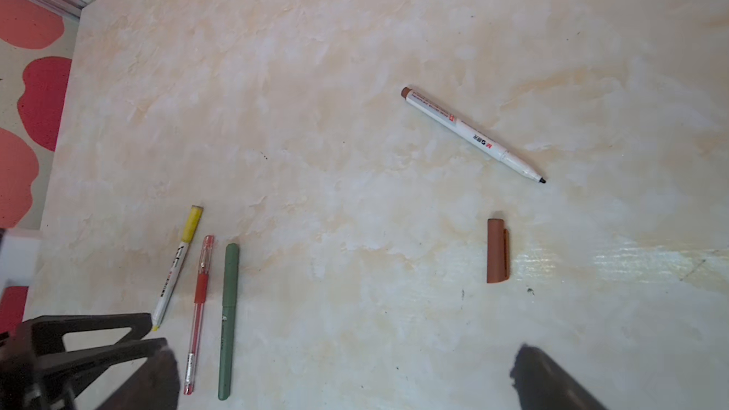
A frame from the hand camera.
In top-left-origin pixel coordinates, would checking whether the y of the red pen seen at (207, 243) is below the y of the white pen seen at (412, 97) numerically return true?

no

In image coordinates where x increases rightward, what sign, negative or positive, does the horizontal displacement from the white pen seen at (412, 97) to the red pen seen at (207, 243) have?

negative

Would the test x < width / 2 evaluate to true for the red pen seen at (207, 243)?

yes

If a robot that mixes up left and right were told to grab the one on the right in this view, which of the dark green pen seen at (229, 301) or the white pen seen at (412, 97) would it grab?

the dark green pen

